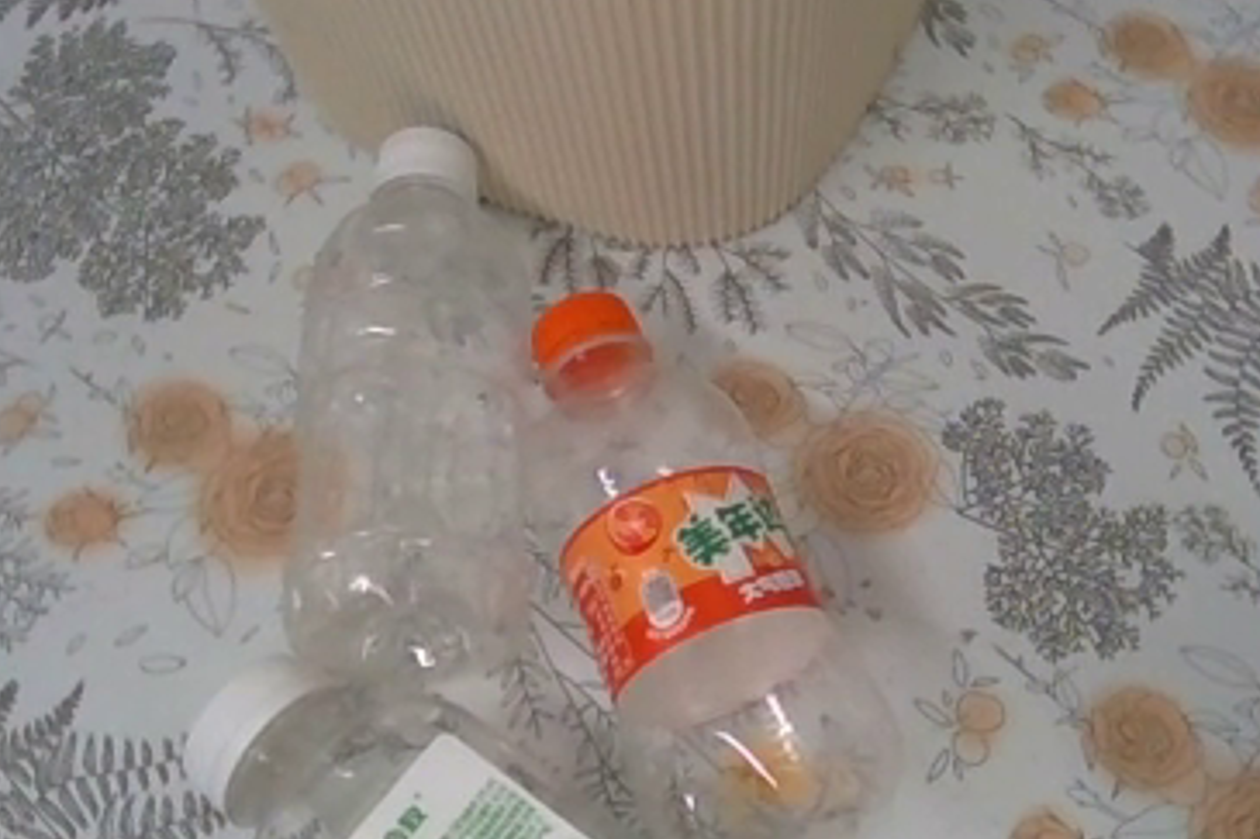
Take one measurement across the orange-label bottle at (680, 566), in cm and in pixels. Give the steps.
True size ~ 5.3 cm
Edge pixels: (582, 611), (781, 522)
Apparent size = sqrt((781 - 582)**2 + (611 - 522)**2) = 218 px
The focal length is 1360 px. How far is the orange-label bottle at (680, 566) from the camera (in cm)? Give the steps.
Depth = focal length * true size / apparent size = 1360 * 5.3 / 218 = 33.1 cm
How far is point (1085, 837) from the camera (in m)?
0.345
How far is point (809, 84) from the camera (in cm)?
39.8
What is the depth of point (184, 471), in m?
0.404
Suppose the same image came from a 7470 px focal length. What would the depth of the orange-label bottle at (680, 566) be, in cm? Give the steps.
Depth = focal length * true size / apparent size = 7470 * 5.3 / 218 = 181.6 cm
